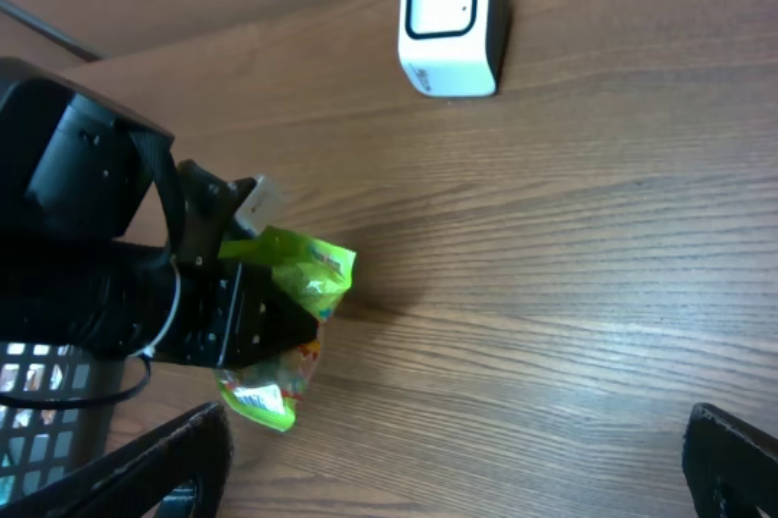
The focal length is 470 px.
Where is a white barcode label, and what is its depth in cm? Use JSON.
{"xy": [261, 397], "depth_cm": 30.9}
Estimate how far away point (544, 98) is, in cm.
43.5
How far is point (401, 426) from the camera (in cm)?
41.4
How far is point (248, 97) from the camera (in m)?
0.610
